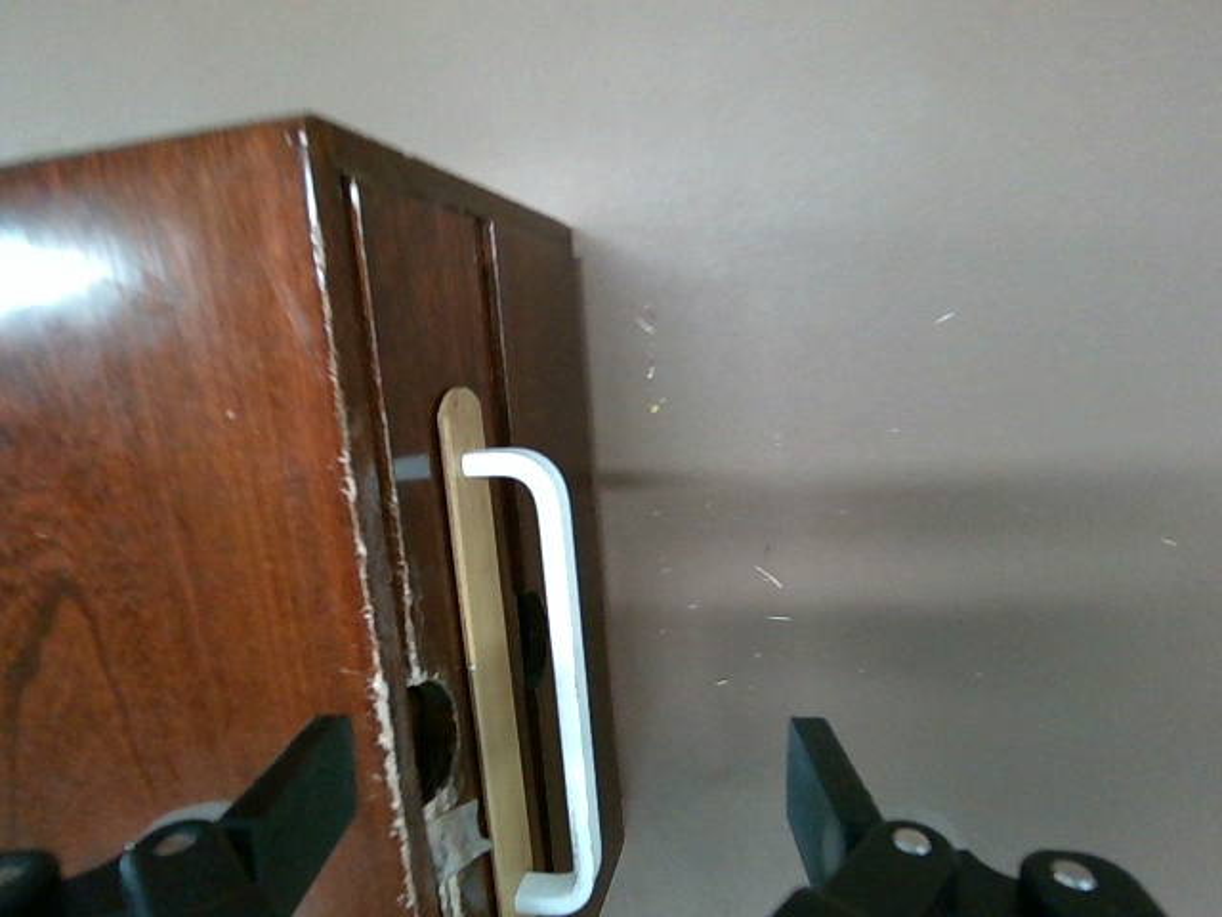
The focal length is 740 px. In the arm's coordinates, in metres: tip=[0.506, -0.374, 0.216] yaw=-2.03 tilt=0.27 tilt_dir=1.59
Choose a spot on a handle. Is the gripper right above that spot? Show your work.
Handle: pixel (564, 633)
Where the gripper would land: (703, 494)
Gap right in the image ~ -0.023 m
Gap up in the image ~ -0.005 m
Image right, in the arm's axes = (cos(yaw), sin(yaw)) = (cos(-2.03), sin(-2.03)) = (-0.443, -0.896)
Image up, in the arm's axes = (-sin(yaw), cos(yaw)) = (0.896, -0.443)
Move = gap right * image right + gap up * image up = -0.023 * (-0.443, -0.896) + (-0.005) * (0.896, -0.443) = (0.006, 0.023) m
New position = tip + move = (0.506, -0.374) + (0.006, 0.023) = (0.512, -0.351) m
Length of the move = sqrt(0.006**2 + 0.023**2) = 0.024 m
Lined up (within 0.02 m)? 0.024 >= 0.02, so no
